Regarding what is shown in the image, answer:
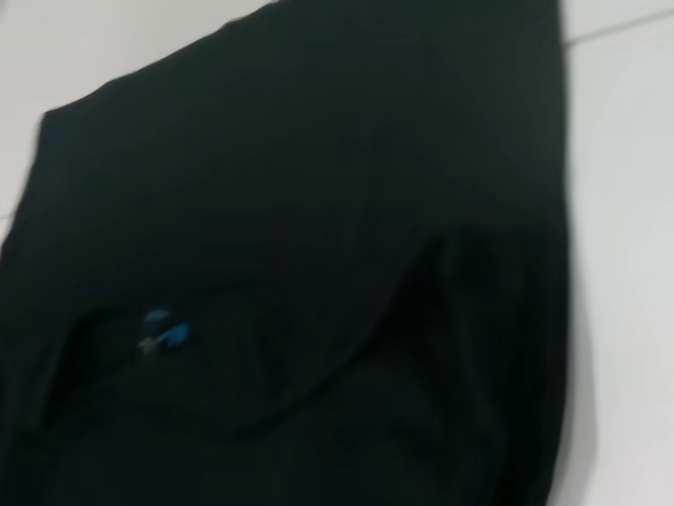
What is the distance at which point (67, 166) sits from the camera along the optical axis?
61.6cm

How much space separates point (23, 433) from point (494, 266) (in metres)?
0.365

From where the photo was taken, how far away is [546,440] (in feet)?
0.856

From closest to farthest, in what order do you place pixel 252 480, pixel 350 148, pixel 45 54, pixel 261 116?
pixel 252 480 < pixel 350 148 < pixel 261 116 < pixel 45 54

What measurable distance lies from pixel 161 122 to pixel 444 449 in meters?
0.394

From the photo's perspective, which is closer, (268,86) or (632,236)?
(632,236)

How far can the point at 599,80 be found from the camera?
0.321 metres

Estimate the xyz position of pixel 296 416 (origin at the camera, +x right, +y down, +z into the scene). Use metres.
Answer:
(-0.025, 0.085, 0.336)

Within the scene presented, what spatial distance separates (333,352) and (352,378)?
21 mm

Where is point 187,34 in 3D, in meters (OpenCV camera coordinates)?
(-0.145, -0.205, 0.599)

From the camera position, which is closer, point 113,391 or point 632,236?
point 632,236

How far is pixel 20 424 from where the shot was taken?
47.4cm

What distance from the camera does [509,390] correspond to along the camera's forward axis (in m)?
0.279

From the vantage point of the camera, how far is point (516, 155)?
1.083 feet

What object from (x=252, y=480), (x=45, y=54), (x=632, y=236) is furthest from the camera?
(x=45, y=54)

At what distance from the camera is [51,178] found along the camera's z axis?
0.623m

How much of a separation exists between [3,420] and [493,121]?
41.6 cm

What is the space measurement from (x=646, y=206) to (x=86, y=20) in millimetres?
694

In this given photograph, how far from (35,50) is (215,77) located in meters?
0.410

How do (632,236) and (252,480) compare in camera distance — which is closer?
(632,236)

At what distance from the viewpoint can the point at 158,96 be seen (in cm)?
58.0

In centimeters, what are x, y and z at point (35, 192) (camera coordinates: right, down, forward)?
(-30.1, -6.1, 62.9)

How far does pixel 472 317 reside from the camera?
0.299m
